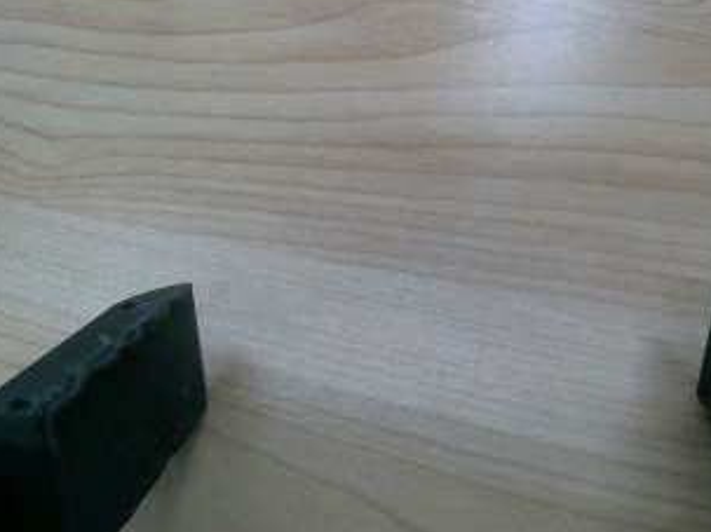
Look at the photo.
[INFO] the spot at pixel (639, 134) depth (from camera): 123 mm.
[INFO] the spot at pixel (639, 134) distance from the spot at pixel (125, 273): 129 mm.
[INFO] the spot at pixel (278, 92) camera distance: 143 mm.
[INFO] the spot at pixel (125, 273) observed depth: 123 mm.
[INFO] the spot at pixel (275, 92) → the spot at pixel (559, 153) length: 78 mm.
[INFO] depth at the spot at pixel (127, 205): 132 mm.
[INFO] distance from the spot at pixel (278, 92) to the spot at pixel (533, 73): 70 mm.
